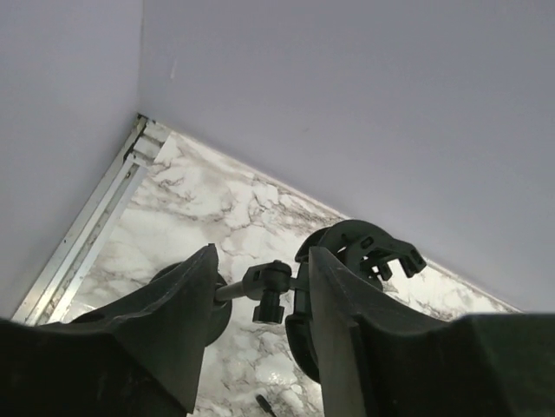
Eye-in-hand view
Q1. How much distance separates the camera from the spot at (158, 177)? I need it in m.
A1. Depth: 0.463 metres.

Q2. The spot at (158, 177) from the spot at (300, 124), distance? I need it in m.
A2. It comes to 0.205 metres.

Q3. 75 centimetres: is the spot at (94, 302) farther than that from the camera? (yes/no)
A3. No.

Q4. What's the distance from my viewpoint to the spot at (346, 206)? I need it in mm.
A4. 555 millimetres or so.

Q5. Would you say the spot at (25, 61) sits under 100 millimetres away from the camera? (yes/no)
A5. No.

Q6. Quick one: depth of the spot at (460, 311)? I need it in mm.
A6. Maybe 610 millimetres.

